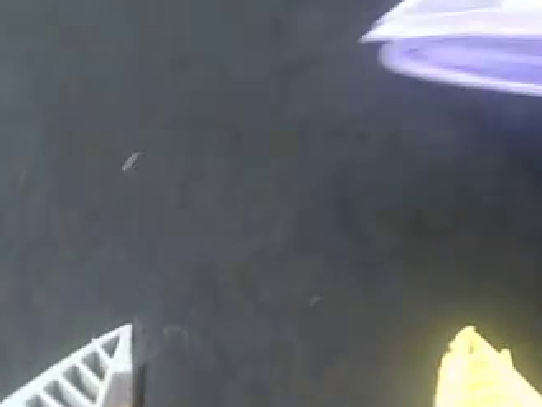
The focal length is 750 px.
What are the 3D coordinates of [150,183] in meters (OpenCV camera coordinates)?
(-0.051, -0.008, 0.312)

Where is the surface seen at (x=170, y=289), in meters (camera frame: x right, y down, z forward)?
(-0.040, 0.034, 0.294)

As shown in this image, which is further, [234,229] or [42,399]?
[234,229]

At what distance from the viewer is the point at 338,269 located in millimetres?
285

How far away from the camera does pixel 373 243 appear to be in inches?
11.26

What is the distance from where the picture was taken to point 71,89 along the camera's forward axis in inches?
13.28

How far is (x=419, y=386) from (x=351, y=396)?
2.4 cm

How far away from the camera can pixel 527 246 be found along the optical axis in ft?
0.901

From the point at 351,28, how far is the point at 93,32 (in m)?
0.119

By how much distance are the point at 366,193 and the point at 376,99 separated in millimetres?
41

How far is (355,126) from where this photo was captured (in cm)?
30.5

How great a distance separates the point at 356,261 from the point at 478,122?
0.235 ft

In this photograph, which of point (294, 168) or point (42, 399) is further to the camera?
point (294, 168)

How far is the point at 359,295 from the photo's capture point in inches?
10.99

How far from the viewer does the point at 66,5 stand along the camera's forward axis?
0.355 m

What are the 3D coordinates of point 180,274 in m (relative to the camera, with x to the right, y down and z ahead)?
(-0.036, 0.028, 0.296)

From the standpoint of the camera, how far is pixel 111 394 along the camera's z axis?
105mm

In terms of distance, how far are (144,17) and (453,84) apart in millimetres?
142

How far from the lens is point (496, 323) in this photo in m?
0.266
